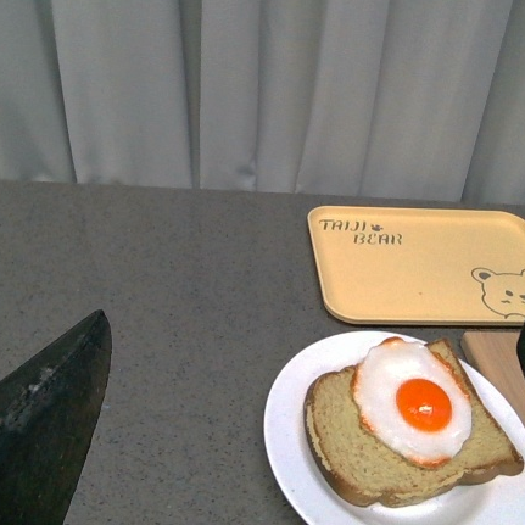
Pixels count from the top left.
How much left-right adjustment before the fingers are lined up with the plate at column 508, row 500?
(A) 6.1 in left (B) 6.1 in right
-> B
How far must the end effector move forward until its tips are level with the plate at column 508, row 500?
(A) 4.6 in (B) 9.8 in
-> A
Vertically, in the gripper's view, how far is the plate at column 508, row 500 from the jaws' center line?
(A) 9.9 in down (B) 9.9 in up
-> A
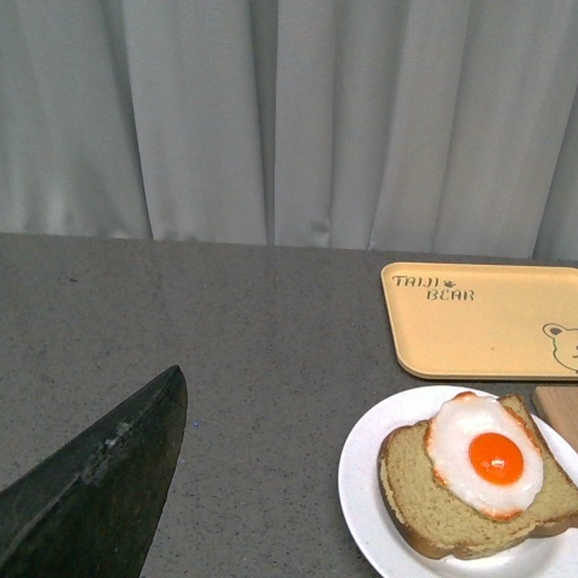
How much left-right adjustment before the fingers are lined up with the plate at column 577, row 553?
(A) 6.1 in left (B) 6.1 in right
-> B
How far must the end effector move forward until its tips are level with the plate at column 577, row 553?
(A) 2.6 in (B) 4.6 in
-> B
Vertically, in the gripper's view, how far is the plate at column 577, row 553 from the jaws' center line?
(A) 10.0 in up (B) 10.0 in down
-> B
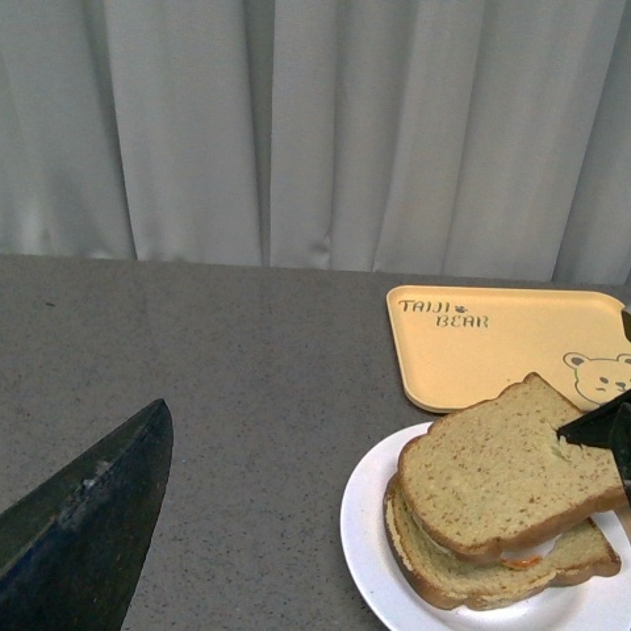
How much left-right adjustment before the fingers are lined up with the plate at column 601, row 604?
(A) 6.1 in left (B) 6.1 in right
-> B
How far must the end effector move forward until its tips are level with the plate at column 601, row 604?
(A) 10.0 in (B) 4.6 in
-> B
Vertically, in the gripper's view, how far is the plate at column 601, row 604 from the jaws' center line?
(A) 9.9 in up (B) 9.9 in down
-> B
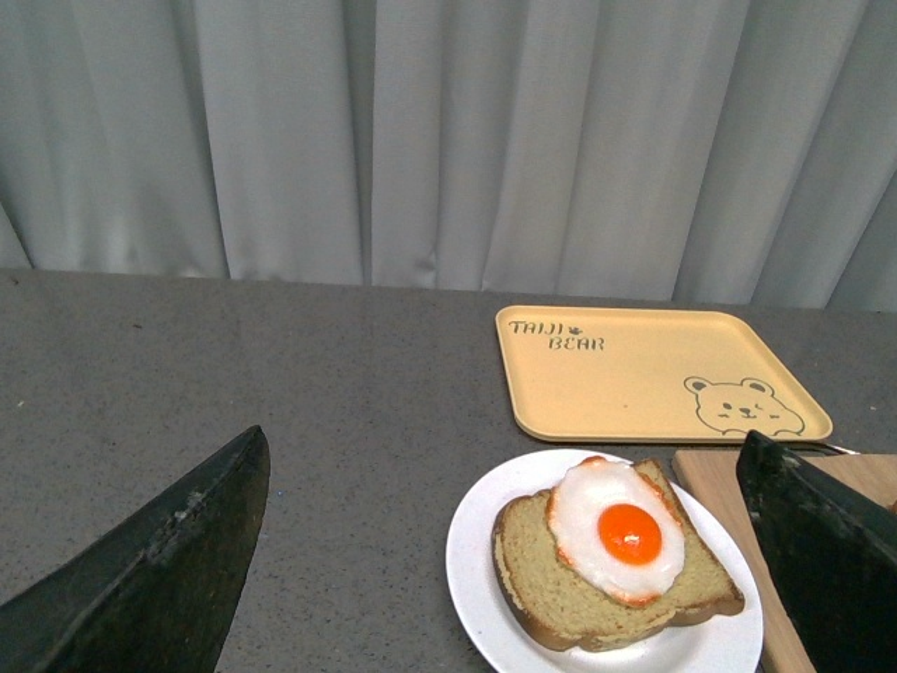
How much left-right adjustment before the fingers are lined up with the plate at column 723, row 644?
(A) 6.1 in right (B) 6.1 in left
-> A
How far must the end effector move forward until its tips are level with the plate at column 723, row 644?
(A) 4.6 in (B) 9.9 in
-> A
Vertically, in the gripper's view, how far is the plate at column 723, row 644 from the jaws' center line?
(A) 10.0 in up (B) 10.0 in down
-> B
